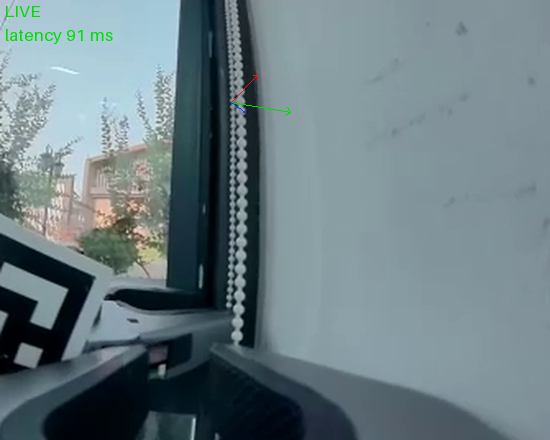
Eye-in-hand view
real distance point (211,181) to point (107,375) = 20.6 centimeters
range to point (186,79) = 24.4 centimeters
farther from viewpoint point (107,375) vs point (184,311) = point (184,311)
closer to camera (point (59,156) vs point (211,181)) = point (211,181)
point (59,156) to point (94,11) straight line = 34.4 centimeters
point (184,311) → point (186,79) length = 24.3 centimeters
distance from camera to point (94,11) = 33.9 centimeters
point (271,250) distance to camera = 19.1 centimeters
